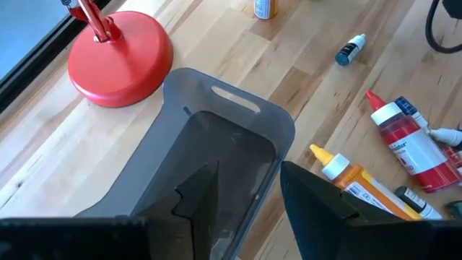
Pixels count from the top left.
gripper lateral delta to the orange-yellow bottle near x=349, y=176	right by 4.1 in
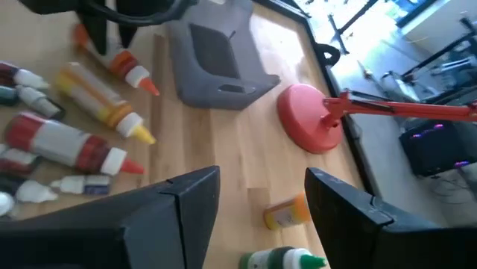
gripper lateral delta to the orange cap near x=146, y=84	left by 5.4 in
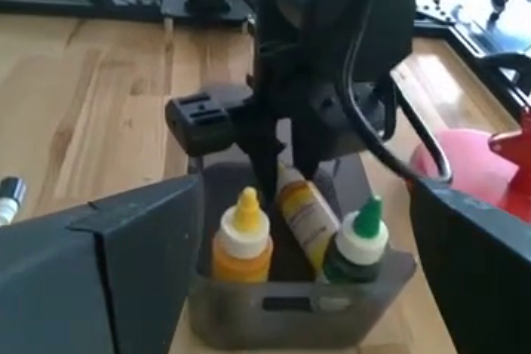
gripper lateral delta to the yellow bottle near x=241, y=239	left by 1.0 in
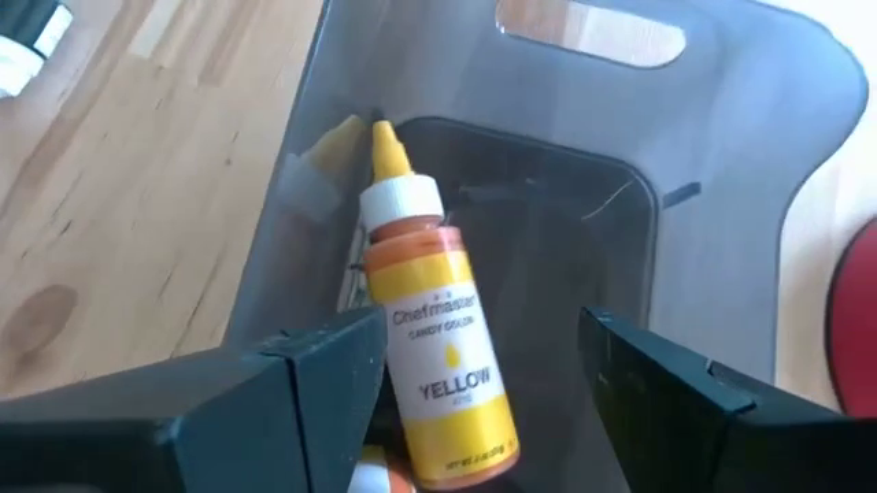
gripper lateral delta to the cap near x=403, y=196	left by 0.9 in
